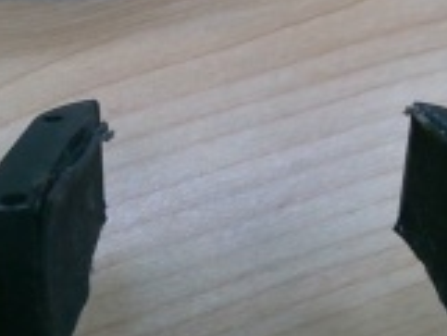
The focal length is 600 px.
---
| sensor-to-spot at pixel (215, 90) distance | 144 mm |
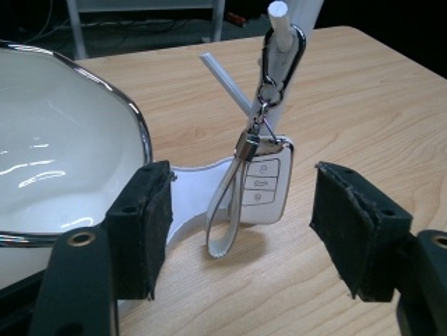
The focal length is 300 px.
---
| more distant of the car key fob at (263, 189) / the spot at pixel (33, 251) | the car key fob at (263, 189) |
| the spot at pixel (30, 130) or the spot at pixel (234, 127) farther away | the spot at pixel (234, 127) |
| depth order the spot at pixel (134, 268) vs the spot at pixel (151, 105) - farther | the spot at pixel (151, 105) |
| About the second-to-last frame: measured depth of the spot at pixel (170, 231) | 126 mm |
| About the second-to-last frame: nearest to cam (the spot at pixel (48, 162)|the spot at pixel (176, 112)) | the spot at pixel (48, 162) |
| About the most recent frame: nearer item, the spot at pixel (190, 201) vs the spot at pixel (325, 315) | the spot at pixel (325, 315) |
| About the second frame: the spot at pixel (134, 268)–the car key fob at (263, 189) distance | 144 mm |
